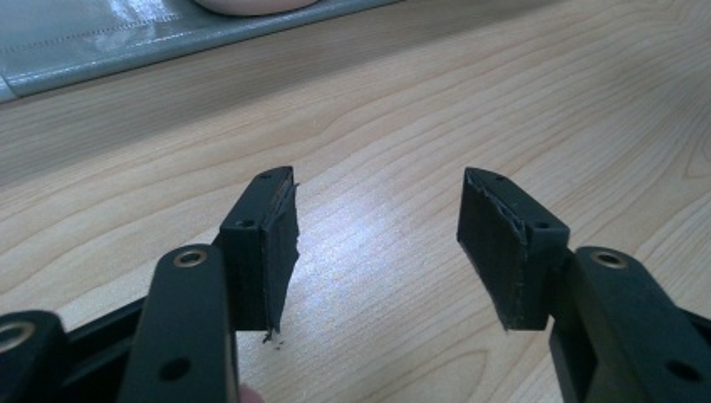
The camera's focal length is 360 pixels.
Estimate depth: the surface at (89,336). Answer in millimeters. 65 millimeters
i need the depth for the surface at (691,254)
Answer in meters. 0.185 meters
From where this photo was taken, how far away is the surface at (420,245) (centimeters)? 15.9 centimeters
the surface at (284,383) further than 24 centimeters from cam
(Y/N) N
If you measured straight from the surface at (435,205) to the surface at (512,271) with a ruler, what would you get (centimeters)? 9.2 centimeters
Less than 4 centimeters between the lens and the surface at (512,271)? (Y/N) N
